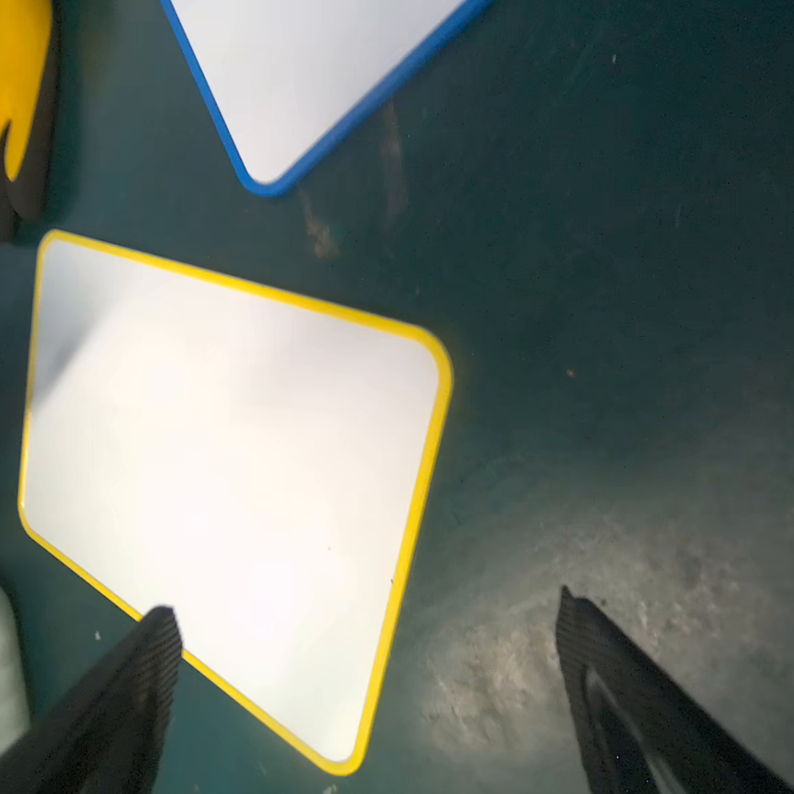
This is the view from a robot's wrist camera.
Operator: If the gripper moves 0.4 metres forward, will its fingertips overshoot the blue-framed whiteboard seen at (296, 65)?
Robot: Yes
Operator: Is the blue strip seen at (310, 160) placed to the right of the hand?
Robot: No
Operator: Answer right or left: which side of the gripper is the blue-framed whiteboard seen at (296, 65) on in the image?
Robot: left
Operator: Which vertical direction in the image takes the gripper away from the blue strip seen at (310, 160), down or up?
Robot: down
